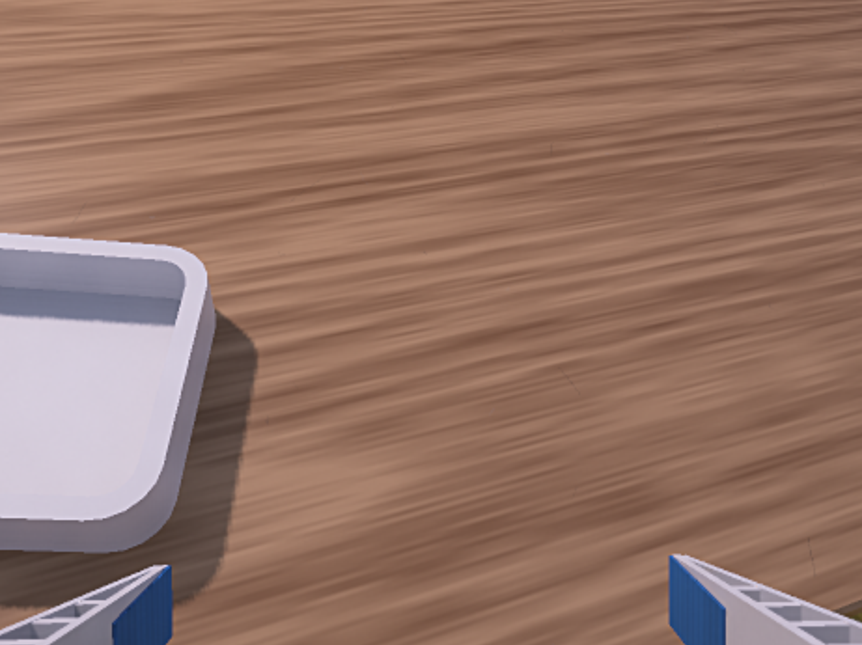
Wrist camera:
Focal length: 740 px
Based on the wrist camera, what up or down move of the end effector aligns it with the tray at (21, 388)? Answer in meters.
The tray is 0.024 m up.
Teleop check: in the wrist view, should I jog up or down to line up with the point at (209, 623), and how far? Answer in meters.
Offset is 0.043 m down.
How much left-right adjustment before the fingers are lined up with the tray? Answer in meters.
Something like 0.141 m left.
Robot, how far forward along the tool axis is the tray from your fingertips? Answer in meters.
The tray is 0.131 m ahead.
